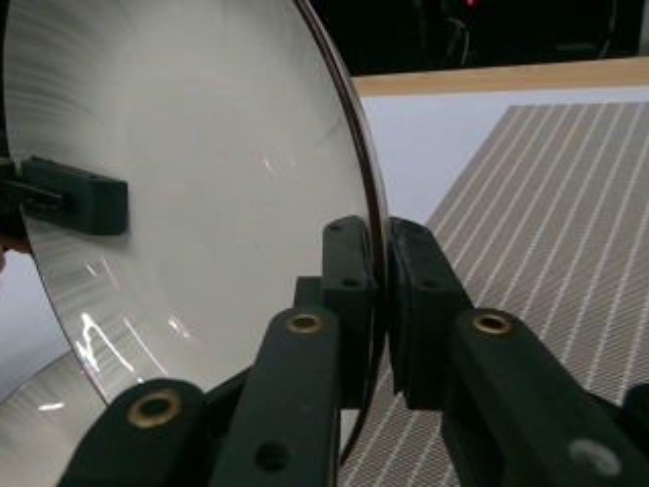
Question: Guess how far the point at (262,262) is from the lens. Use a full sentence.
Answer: The camera is separated from the point at (262,262) by 15.2 cm.

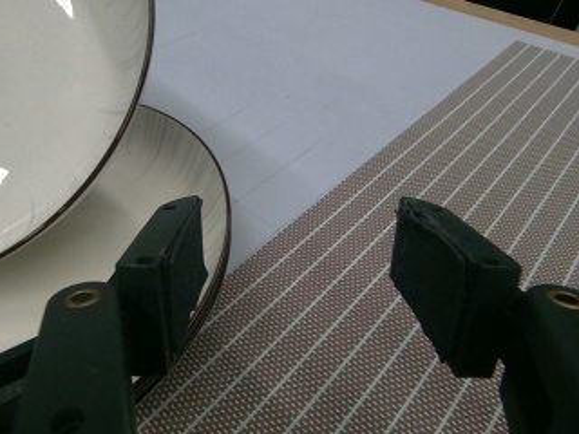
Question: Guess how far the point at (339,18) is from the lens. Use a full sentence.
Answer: The camera is separated from the point at (339,18) by 38.0 cm.

